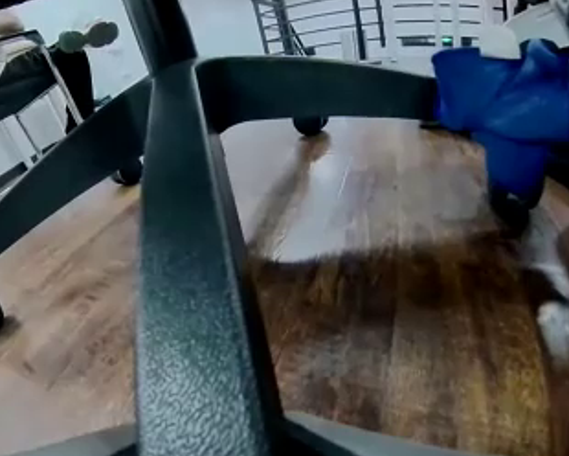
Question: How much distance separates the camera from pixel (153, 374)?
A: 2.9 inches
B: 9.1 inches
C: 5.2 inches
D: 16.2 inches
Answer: A

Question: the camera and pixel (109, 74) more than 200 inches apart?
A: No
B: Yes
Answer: A

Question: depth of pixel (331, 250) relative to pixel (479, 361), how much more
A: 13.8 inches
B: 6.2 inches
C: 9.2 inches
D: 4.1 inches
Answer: D

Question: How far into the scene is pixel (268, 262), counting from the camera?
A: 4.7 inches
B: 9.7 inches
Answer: B

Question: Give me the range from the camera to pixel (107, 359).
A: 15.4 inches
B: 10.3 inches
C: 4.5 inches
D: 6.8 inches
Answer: D

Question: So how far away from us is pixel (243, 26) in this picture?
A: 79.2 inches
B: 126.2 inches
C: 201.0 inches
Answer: B

